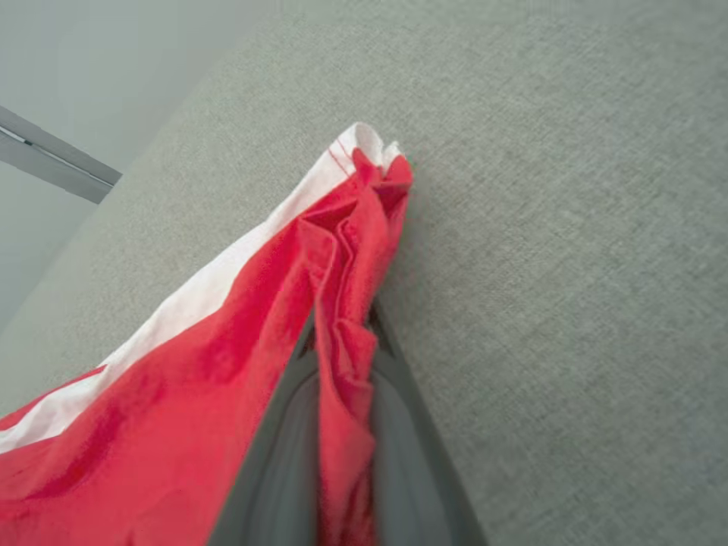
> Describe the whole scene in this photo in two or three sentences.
A crumpled piece of red and white fabric stretches from the lower left towards the middle of the photo, over a plain grey-green surface. Blurry dark gripper fingers come in from the bottom edge, close to a fold of the fabric. A paler grey area with a thin strip is visible at the upper left.
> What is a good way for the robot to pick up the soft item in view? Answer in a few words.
Pinch a raised fold and lift gently.
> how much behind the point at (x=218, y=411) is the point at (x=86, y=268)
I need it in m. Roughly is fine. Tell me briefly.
Approximately 0.12 meters.
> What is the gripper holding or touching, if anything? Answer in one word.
Fabric
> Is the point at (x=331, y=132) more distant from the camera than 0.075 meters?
yes
